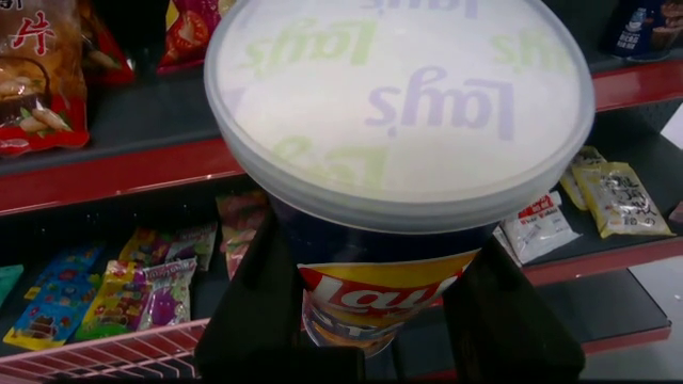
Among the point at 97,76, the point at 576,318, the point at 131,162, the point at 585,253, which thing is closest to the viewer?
the point at 131,162

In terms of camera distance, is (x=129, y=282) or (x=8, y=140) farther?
(x=129, y=282)

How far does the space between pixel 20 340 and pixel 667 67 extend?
110.3cm

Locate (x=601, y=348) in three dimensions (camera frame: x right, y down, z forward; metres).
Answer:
(0.724, 0.417, 0.972)

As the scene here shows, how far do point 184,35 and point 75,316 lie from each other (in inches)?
24.31

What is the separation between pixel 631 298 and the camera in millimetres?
1006

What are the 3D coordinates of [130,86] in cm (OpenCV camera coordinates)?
(-28.0, -14.8, 44.8)

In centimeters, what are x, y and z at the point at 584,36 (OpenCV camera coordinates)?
(27.7, -18.8, 39.7)

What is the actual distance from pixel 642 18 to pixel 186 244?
2.682ft

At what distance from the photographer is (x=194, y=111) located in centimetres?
37.7

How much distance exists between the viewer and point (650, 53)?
0.352 m

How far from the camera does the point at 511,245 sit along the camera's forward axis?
685mm

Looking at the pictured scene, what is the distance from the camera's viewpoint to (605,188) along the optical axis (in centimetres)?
74.6

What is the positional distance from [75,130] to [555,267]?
0.788m

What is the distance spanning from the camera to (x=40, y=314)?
2.284ft

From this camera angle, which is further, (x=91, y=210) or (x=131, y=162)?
(x=91, y=210)

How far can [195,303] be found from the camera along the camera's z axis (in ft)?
2.206

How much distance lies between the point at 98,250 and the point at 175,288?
0.262 m

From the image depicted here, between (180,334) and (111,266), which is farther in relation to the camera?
(111,266)

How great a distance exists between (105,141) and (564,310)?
3.745 ft

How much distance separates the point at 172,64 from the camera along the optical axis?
458mm

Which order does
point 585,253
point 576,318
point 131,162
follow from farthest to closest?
point 576,318, point 585,253, point 131,162

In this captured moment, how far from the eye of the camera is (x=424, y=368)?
3.013 ft
